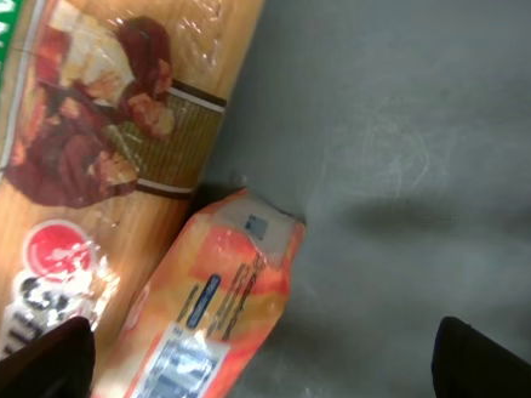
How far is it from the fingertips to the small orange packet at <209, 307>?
Straight-line range from the fingertips to the small orange packet at <209, 307>: 1.3 cm.
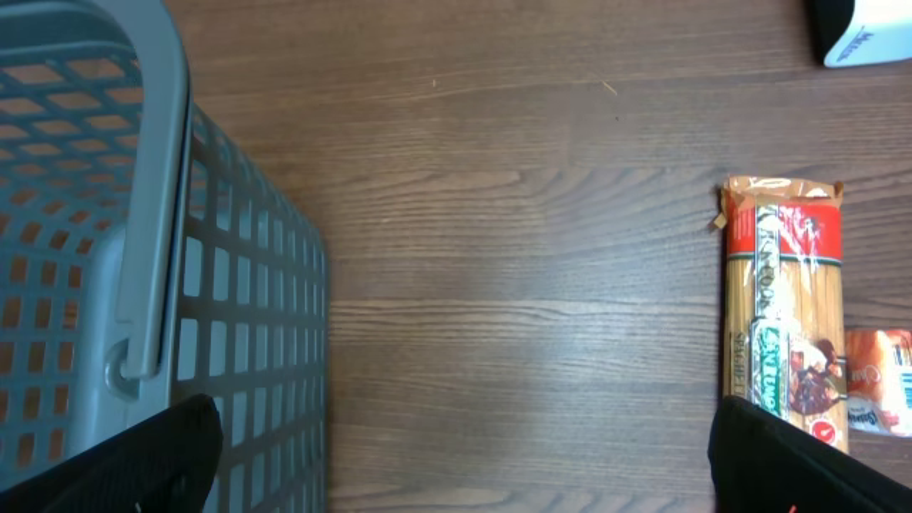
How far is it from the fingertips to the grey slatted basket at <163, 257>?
Straight-line range from the fingertips to the grey slatted basket at <163, 257>: 12.3 cm.
